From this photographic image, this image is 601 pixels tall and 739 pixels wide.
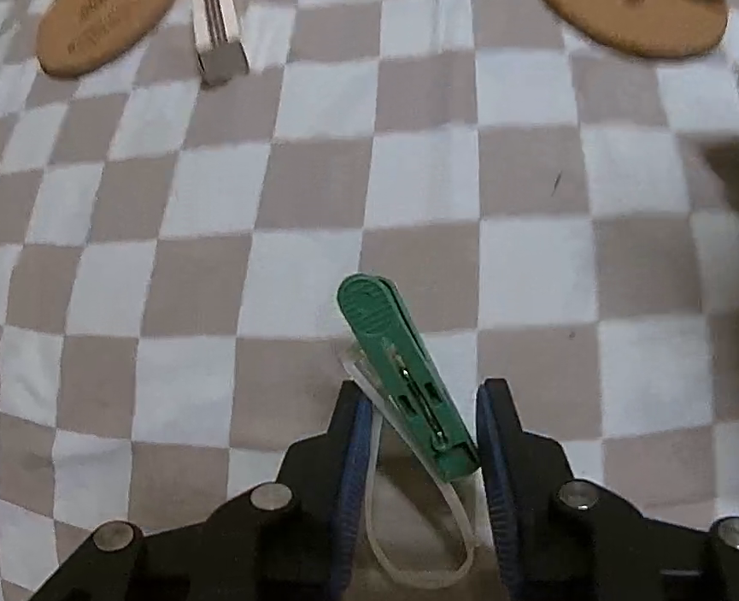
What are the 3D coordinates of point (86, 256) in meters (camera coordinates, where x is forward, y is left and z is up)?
(0.193, 0.116, 0.016)

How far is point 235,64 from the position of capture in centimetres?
19.7

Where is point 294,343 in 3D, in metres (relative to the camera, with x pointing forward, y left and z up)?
(0.171, 0.025, -0.014)

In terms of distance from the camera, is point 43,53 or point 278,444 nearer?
point 278,444

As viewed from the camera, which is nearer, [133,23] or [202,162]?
[202,162]

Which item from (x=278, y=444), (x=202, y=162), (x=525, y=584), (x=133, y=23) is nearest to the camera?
(x=525, y=584)

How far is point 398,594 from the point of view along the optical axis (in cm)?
14.4

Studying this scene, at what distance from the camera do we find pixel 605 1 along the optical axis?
0.605 feet

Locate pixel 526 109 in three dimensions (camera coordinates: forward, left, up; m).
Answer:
(0.182, -0.058, 0.071)

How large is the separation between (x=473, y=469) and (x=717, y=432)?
0.285 feet

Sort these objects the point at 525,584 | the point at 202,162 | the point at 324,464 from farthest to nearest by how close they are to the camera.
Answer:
the point at 202,162, the point at 324,464, the point at 525,584

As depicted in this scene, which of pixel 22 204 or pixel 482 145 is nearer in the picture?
pixel 482 145

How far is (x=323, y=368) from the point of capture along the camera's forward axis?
0.549ft

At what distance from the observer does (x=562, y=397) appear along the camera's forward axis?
0.500 feet

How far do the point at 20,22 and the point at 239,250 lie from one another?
24.4 centimetres

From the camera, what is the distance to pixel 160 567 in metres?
0.068

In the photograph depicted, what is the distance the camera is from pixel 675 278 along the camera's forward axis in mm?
156

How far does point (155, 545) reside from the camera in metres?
0.072

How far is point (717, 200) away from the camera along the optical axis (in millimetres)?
160

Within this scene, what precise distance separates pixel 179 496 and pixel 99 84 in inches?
7.47

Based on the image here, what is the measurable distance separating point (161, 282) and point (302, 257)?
5.5 centimetres

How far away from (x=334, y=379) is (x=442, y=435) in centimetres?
5.2

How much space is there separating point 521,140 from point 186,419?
153 millimetres
